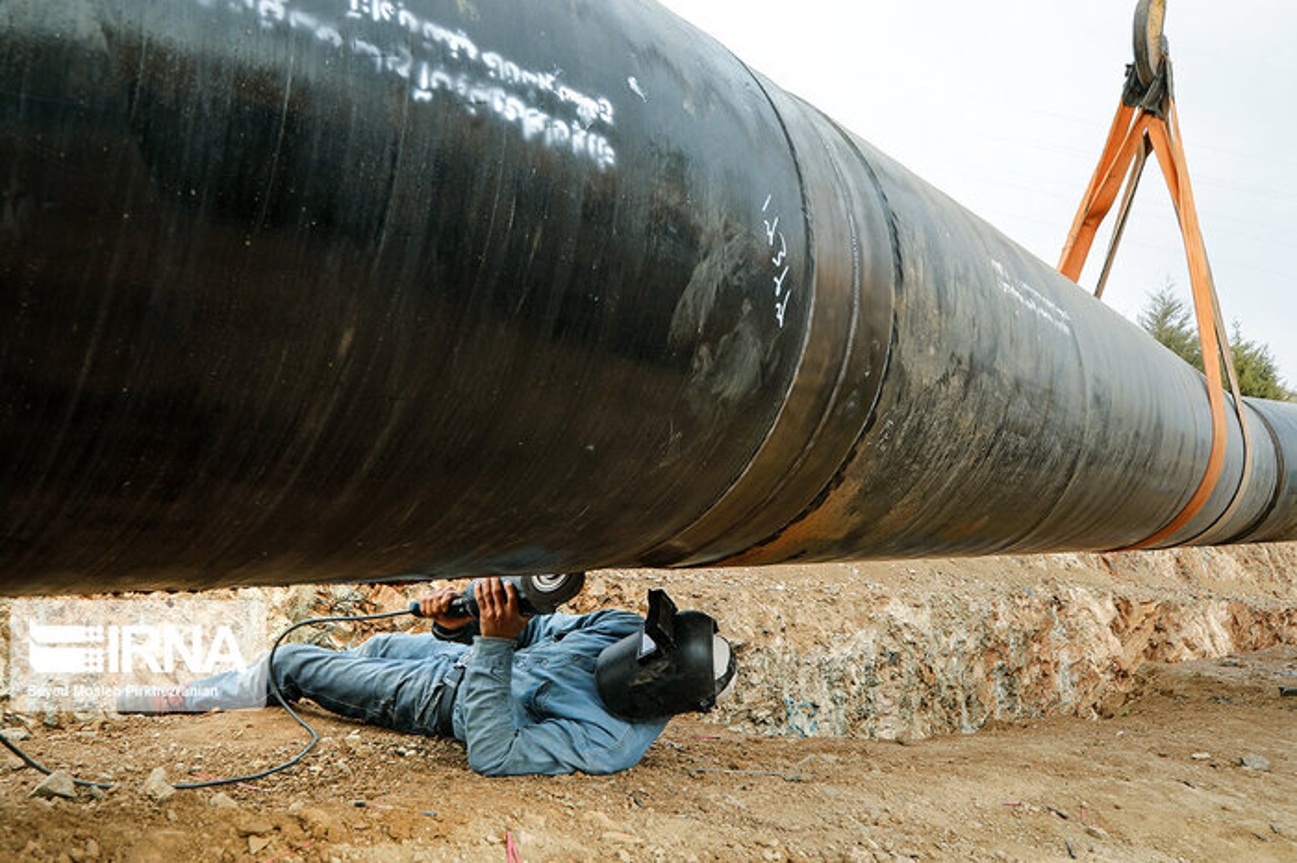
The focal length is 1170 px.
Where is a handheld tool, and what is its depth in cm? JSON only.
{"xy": [527, 591], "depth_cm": 245.7}
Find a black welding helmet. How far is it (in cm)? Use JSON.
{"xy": [666, 665], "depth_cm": 269.4}
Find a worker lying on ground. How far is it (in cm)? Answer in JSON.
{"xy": [503, 684], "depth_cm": 268.1}
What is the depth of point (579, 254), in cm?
117.0
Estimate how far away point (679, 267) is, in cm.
122.4
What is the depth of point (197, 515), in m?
1.14
